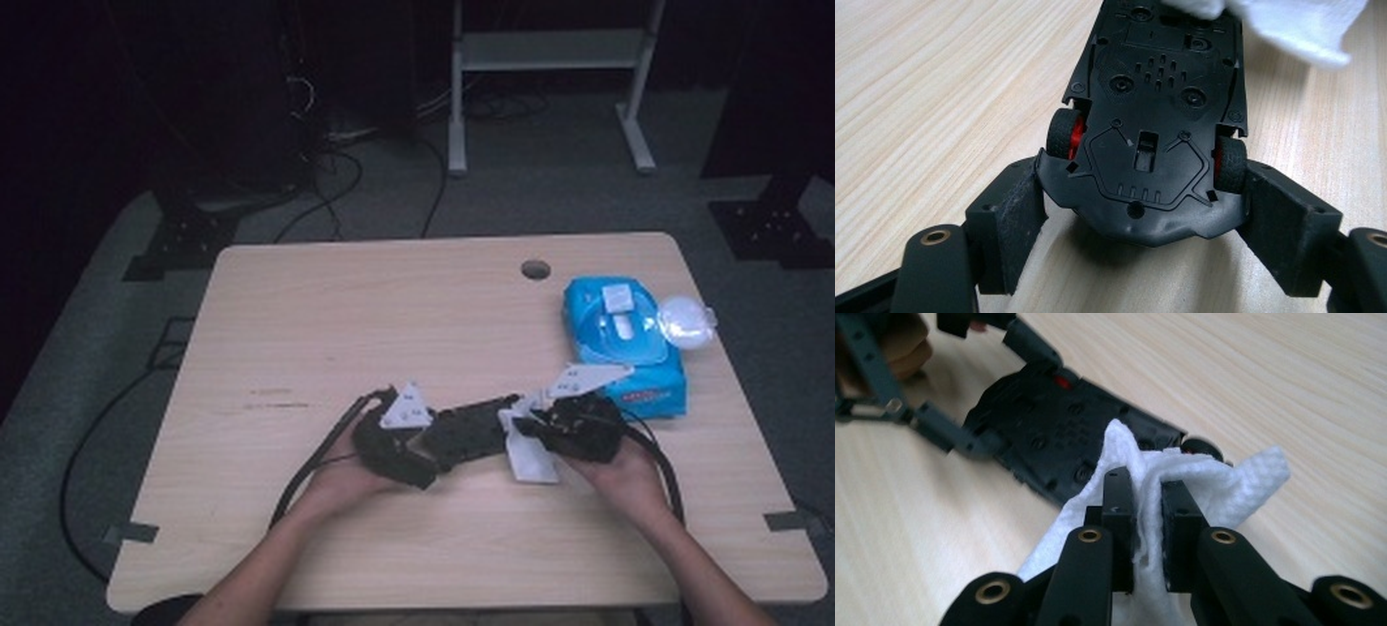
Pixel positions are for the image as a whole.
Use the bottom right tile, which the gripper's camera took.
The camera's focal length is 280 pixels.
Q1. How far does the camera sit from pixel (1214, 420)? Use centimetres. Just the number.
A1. 18.9

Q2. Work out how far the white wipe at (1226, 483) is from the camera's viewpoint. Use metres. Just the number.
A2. 0.097

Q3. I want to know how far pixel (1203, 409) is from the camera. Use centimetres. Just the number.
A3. 19.5

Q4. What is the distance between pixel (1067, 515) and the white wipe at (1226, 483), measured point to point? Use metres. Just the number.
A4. 0.056

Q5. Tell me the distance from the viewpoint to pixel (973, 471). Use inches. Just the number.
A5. 6.8

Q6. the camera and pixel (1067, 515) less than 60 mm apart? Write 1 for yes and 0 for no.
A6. 0

